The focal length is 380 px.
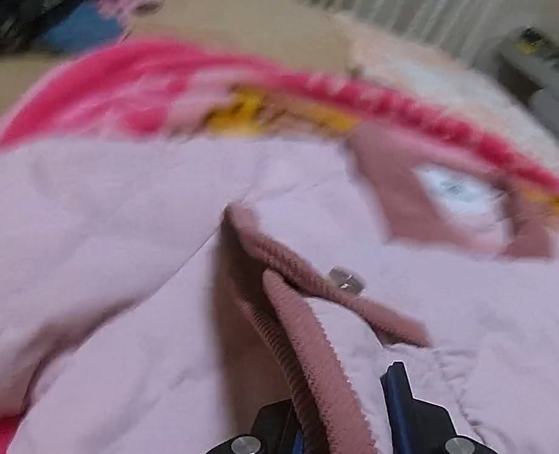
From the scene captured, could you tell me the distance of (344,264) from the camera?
20.3cm

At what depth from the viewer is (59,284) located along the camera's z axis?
5.38 inches

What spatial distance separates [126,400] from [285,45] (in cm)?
68.6

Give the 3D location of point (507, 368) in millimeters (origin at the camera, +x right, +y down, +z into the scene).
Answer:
(110, 67, 149)

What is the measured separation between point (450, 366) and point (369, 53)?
0.839m

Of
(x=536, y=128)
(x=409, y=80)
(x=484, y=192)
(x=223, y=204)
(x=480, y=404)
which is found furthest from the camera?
(x=536, y=128)

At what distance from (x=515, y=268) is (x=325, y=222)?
0.139 metres

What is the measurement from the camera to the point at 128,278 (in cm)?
15.6

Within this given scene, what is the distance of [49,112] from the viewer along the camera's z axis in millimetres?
289

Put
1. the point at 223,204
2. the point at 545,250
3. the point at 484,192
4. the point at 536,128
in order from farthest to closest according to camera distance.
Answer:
the point at 536,128 > the point at 484,192 > the point at 545,250 > the point at 223,204

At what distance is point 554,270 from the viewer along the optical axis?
242 millimetres

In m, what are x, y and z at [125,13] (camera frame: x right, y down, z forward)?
(-0.277, -0.368, 0.530)

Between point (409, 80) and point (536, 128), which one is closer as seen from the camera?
point (409, 80)

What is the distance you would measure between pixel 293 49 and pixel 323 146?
1.498ft

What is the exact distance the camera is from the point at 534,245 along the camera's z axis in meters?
0.284

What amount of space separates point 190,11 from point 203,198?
725mm

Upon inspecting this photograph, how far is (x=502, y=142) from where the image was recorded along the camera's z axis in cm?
47.7

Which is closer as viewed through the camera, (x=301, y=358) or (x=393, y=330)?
(x=301, y=358)

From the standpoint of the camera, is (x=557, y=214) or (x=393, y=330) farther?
(x=557, y=214)

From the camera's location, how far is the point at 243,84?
1.301ft

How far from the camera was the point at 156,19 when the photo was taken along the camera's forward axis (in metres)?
0.635

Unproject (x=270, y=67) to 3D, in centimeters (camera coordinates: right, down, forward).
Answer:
(-1.8, -19.0, 42.1)

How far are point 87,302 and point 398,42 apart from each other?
1295 mm
